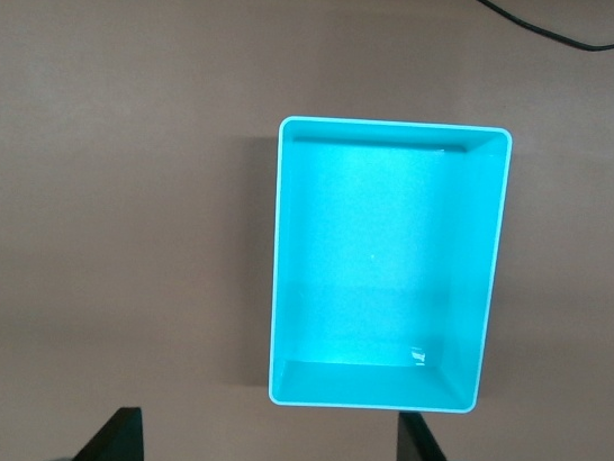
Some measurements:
remaining stroke from the jaw tips to the bin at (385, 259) ... 416 mm
the bin lateral offset from jaws ... 123 mm to the right
the bin up/down from approach axis (gripper frame) ... 13 mm up
